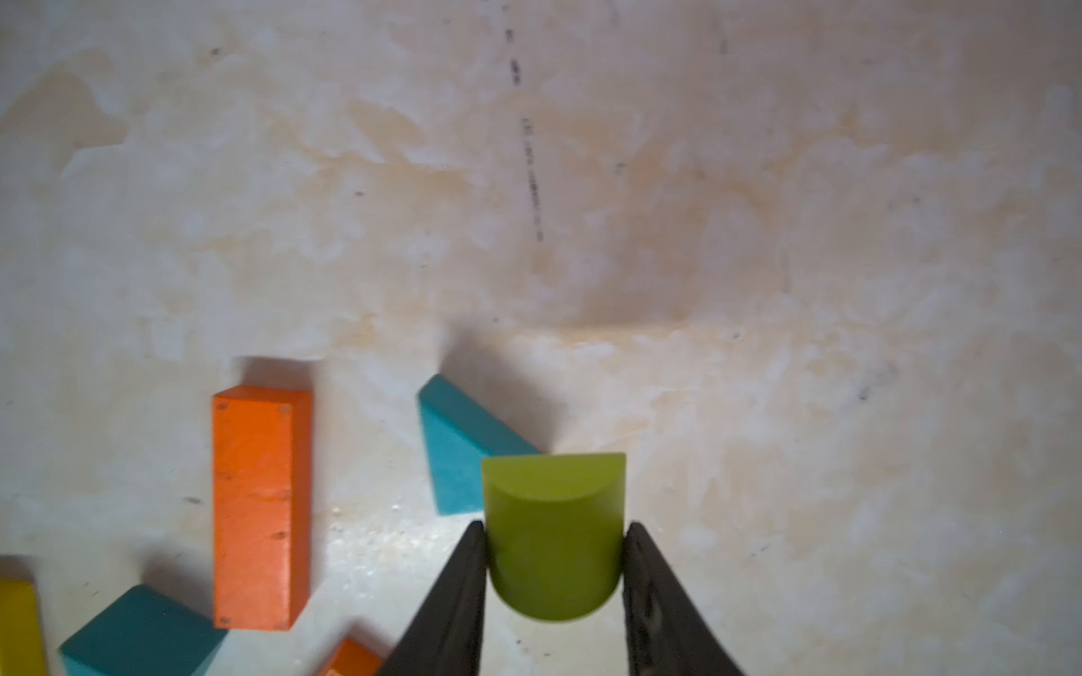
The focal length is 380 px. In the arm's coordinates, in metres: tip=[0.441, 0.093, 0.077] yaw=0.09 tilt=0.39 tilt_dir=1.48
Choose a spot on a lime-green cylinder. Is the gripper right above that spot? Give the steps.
Lime-green cylinder: at (553, 492)
Going straight down, the gripper lands at: (542, 551)
Error right in the image ~ 0.002 m
Error up in the image ~ 0.018 m
Image right, in the arm's axes = (cos(yaw), sin(yaw)) = (cos(0.09), sin(0.09)) = (0.996, 0.090)
Image up, in the arm's axes = (-sin(yaw), cos(yaw)) = (-0.090, 0.996)
Move = error right * image right + error up * image up = 0.002 * (0.996, 0.090) + 0.018 * (-0.090, 0.996) = (0.000, 0.018) m
Goal = tip + move = (0.441, 0.093) + (0.000, 0.018) = (0.441, 0.111) m
Length of the move = sqrt(0.000**2 + 0.018**2) = 0.018 m
Lined up (within 0.02 m)? 0.018 < 0.02, so yes
